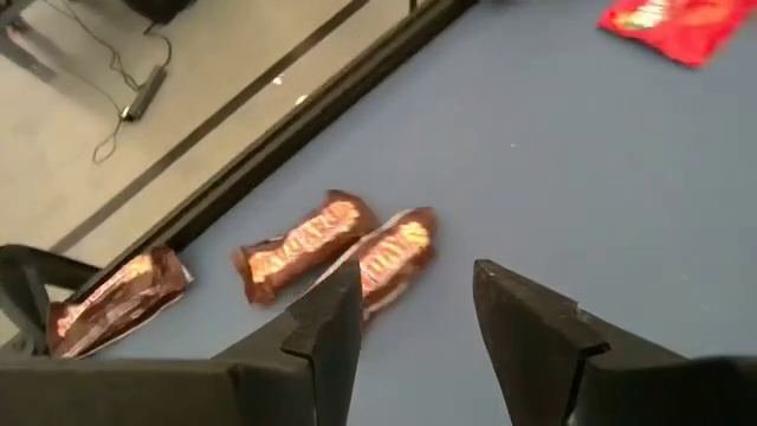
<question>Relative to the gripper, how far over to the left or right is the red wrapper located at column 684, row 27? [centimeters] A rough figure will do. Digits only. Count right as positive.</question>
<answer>19</answer>
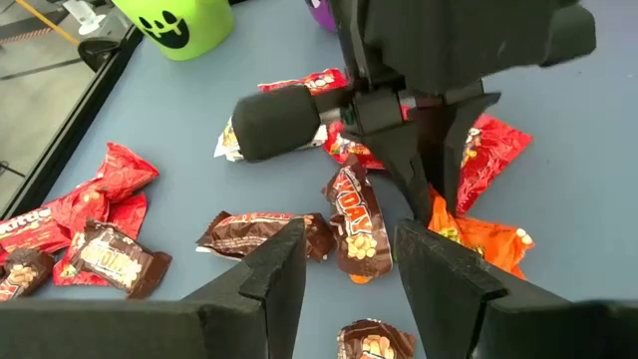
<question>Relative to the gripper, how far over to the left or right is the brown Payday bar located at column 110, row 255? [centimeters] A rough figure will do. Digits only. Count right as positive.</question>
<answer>-17</answer>
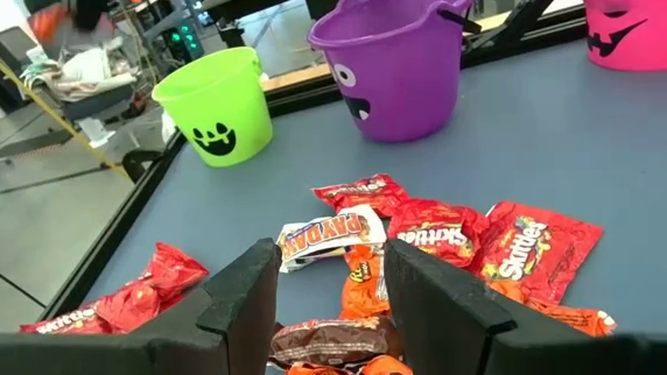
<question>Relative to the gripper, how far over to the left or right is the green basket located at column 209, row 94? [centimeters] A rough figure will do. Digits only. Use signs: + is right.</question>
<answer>-11</answer>
